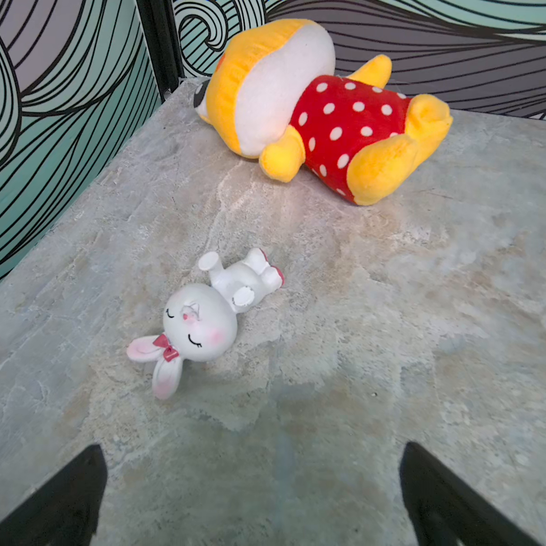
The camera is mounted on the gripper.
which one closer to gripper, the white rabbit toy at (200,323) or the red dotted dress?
The white rabbit toy.

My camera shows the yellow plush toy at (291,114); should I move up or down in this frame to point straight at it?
Up.

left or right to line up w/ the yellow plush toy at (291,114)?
Right.

